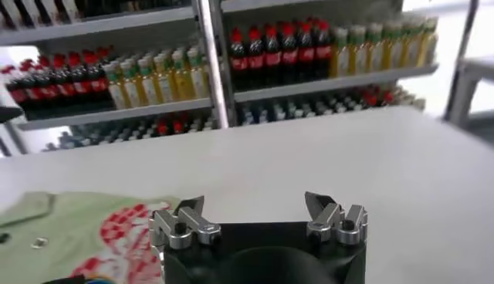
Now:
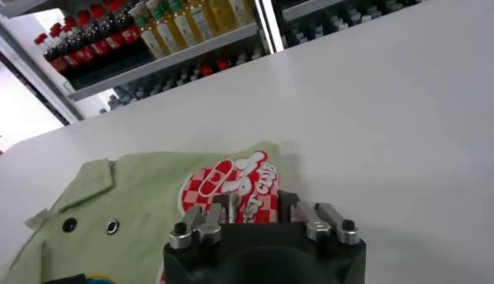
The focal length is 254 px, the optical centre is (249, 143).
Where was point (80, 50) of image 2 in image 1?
[45, 87]
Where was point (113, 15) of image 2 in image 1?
[87, 65]
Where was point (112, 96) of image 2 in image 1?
[64, 133]
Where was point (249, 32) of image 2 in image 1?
[205, 103]
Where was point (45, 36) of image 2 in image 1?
[13, 68]
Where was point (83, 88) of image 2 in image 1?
[37, 120]
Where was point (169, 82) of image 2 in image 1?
[126, 130]
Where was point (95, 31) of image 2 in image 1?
[66, 74]
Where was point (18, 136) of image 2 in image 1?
out of view
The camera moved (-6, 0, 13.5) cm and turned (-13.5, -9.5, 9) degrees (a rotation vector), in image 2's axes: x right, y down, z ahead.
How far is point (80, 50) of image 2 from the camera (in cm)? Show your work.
Same point in image 1: (45, 87)
Lens distortion: small
Without the rotation = (45, 87) rotated by (13.5, 9.5, -9) degrees = (86, 59)
Disparity in y = 59 - 50 = 9 px, too small to triangulate
Depth: about 101.0 cm
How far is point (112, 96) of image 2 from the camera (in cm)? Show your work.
Same point in image 1: (64, 133)
Lens distortion: small
Without the rotation = (64, 133) rotated by (13.5, 9.5, -9) degrees = (115, 100)
Disparity in y = 100 - 96 = 4 px, too small to triangulate
Depth: about 133.2 cm
